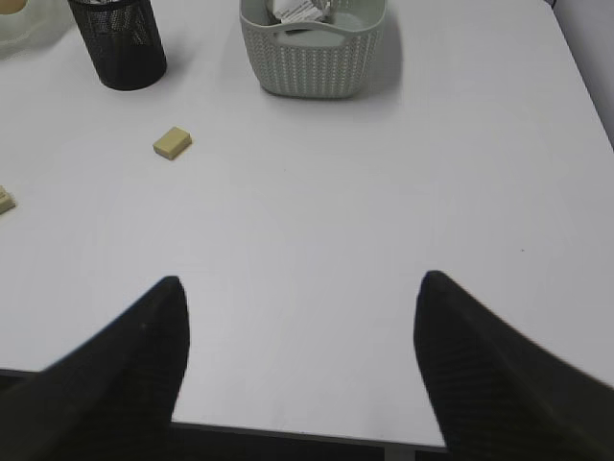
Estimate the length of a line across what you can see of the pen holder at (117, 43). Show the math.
Actual span ≈ 7.6 cm
Edge pixels: (87, 49), (157, 30)
Span in the image = √((157 − 87)² + (49 − 30)²) = 73 px
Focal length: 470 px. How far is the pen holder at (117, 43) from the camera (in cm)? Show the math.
Depth = focal length × actual span ÷ span in the image = 470 × 7.6 ÷ 73 = 48.9 cm
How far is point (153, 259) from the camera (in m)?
0.40
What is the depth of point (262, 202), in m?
0.43
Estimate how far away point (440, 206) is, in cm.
42.9
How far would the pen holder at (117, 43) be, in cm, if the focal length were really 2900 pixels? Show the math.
Depth = focal length × actual span ÷ span in the image = 2900 × 7.6 ÷ 73 = 301.9 cm
